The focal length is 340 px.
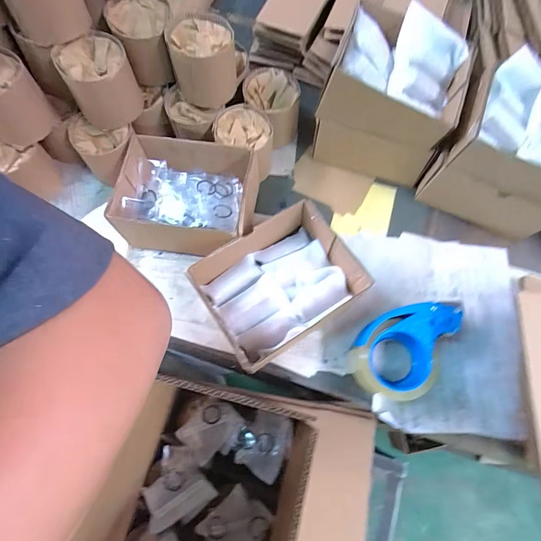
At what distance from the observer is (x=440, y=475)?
3.598ft

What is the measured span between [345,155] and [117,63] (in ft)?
1.17

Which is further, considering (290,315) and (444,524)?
(444,524)

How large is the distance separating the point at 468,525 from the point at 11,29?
5.221ft

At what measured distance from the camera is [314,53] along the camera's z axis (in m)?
0.62

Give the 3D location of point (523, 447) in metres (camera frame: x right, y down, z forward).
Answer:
(0.343, 0.240, 0.446)

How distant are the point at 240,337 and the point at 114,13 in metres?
0.49

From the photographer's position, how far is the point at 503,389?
471 millimetres

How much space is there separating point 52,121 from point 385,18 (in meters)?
0.51

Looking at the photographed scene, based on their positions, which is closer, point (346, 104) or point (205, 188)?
point (346, 104)

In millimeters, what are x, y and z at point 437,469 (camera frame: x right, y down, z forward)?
(557, 665, 1104)

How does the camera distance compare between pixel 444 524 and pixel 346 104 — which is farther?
pixel 444 524

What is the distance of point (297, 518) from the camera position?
326mm

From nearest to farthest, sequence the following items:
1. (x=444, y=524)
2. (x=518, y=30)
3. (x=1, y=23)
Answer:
(x=1, y=23), (x=518, y=30), (x=444, y=524)

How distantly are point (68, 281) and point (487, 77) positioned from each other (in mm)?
591

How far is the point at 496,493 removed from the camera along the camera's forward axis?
43.17 inches

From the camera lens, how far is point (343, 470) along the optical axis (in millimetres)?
619

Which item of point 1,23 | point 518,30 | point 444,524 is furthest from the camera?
point 444,524

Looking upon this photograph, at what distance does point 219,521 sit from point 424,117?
64.9cm

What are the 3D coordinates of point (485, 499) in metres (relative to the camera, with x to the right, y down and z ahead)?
(0.707, 0.755, 1.080)

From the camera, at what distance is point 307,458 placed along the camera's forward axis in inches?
13.56

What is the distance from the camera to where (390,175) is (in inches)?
22.64

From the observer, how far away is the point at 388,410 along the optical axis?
1.514 feet
